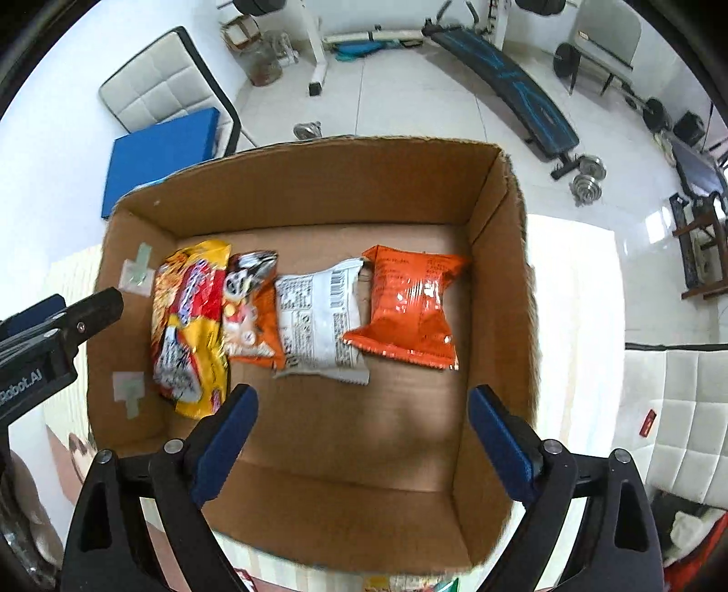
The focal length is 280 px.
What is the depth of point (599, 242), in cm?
21.5
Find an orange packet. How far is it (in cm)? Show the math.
Position in the image: (410, 305)
Edge pixels: (399, 360), (412, 252)
Span in the image = √((412 − 399)² + (360 − 252)²) = 109 px
True span ≈ 7.8 cm
Distance from the camera = focal length × true span ÷ span in the image = 280 × 7.8 ÷ 109 = 20.0 cm
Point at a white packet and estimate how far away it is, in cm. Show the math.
Position in the image: (319, 319)
Edge pixels: (322, 271), (322, 376)
Span in the image = 376 − 271 = 105 px
True span ≈ 8.4 cm
Distance from the camera = focal length × true span ÷ span in the image = 280 × 8.4 ÷ 105 = 22.4 cm
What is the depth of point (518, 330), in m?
0.13
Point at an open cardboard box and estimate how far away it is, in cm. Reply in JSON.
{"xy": [319, 182], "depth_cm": 18.0}
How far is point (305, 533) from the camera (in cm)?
13.9
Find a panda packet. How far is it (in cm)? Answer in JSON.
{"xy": [248, 310], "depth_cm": 20.8}
